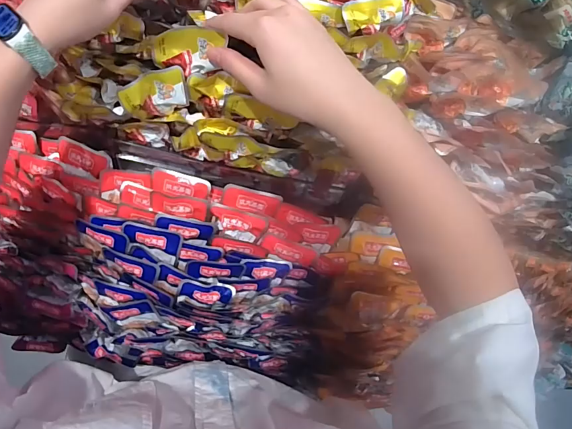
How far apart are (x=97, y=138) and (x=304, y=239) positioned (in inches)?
11.06

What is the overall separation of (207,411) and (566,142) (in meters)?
0.597

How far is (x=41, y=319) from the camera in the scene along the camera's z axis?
0.422m

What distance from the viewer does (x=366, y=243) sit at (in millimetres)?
523

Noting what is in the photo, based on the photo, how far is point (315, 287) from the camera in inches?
20.91

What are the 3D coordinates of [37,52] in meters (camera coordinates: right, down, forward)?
(-0.164, -0.110, 0.220)

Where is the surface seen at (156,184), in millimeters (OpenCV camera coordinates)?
(-154, -35, 467)

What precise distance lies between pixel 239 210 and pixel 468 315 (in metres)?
0.287

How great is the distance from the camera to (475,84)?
47.8cm

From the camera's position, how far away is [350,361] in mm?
526

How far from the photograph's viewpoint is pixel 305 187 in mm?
499

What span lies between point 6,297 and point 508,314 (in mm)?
531

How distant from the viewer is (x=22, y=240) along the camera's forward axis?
0.422m

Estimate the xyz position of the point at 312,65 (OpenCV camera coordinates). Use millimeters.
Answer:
(22, -105, 277)

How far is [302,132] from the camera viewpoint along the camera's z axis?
1.316 feet

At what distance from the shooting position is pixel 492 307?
0.293 m
